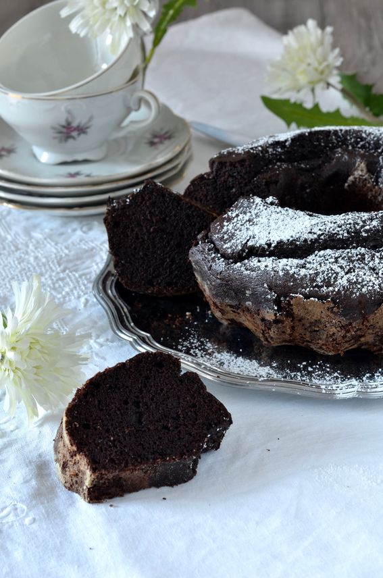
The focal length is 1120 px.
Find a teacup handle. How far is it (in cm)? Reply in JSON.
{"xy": [136, 107], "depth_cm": 74.2}
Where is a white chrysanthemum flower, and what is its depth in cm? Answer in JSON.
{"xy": [305, 63], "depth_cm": 76.7}
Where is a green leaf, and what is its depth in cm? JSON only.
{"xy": [311, 114], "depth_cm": 74.8}
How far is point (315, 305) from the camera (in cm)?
56.2
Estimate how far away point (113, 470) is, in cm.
52.3
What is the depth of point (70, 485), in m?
0.531
